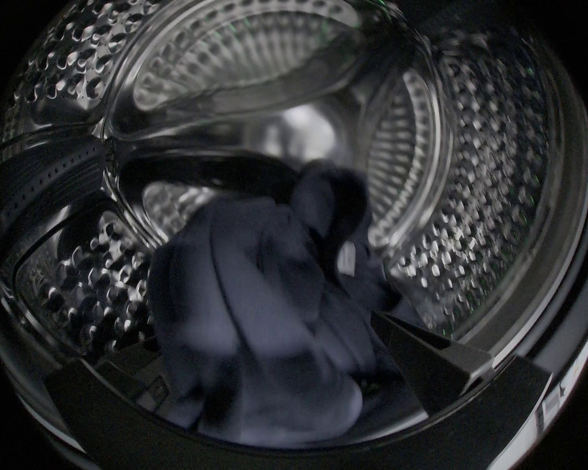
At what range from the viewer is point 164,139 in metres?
0.121

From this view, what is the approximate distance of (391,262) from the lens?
24.8cm

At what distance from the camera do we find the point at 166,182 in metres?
0.149

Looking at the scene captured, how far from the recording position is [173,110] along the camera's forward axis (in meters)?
0.107

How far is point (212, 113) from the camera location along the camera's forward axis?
113 millimetres

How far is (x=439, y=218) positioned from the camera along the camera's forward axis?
199 mm

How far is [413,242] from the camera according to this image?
0.755ft
